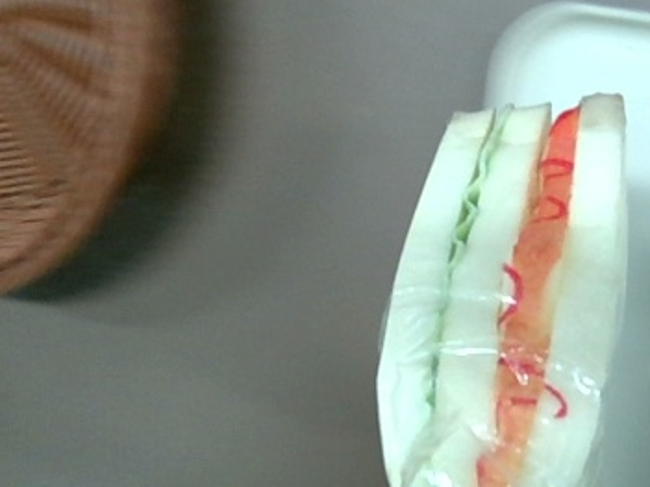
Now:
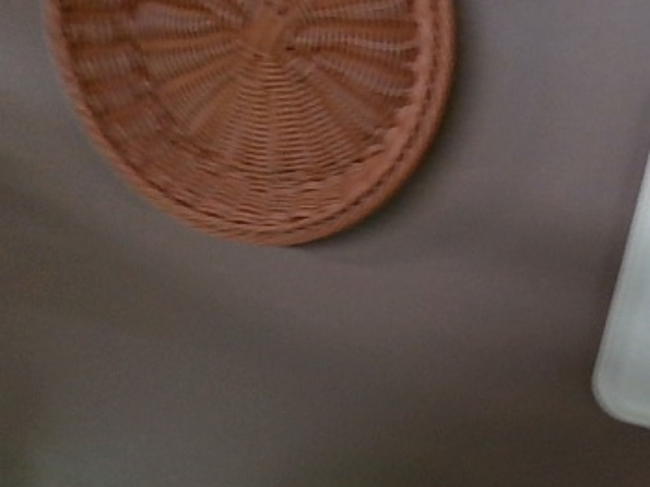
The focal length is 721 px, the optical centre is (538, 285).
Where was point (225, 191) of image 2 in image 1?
out of view
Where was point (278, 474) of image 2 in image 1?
out of view
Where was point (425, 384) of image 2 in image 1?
out of view
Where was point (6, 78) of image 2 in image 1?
out of view
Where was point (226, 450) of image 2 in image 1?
out of view
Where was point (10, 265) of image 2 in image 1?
out of view
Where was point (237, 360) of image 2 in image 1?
out of view
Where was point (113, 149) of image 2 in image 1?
out of view
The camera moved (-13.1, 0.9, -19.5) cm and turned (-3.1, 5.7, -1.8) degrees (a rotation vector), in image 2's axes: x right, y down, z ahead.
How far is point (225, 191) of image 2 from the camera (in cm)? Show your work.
Match in image 1: out of view, so can't triangulate
Depth by eye ≈ 53.9 cm
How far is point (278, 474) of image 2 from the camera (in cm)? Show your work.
Match in image 1: out of view, so can't triangulate
Depth by eye ≈ 64.1 cm
